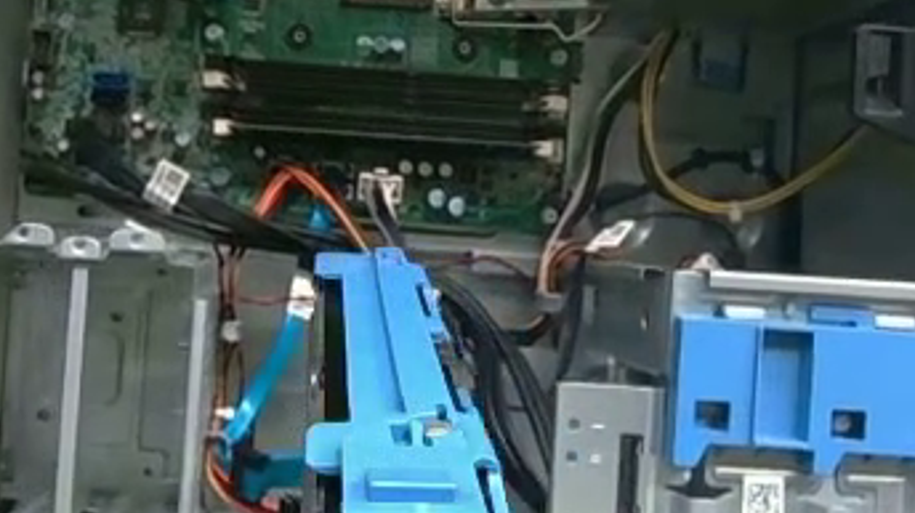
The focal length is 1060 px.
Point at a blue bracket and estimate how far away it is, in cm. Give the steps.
Position in the image: (828, 384)
Endpoints: (802, 452), (809, 311)
Size in pixels = √((809 − 802)² + (452 − 311)²) = 141 px
True size ≈ 4.3 cm
Depth = focal length × true size / size in pixels = 1060 × 4.3 / 141 = 32.3 cm
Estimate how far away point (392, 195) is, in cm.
45.3
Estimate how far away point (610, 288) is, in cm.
38.0
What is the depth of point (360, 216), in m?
0.460
